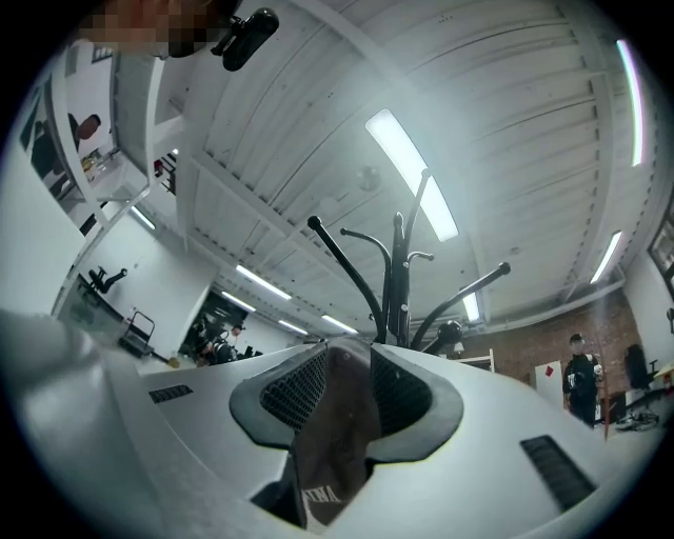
Input: Is it the spot at (362, 313) or the spot at (330, 152) that's closer to the camera?
Output: The spot at (330, 152).
Input: Please report the distance between the lens and the spot at (209, 271).
Output: About 354 centimeters.
Input: Please report the distance between the lens and the spot at (418, 227).
Output: About 167 centimeters.
Input: Is the spot at (294, 195) nearer to the point the photo was taken from than the spot at (469, 216)?
Output: Nope.
Input: What's the spatial distance between the spot at (294, 195) and the spot at (253, 132)?
Output: About 81 centimeters.
Input: From this vantage point, how far off is the spot at (253, 132)?
Output: About 115 centimeters.
Input: Compute the norm of the vector from the spot at (330, 152) to the spot at (469, 216).
Output: About 147 centimeters.
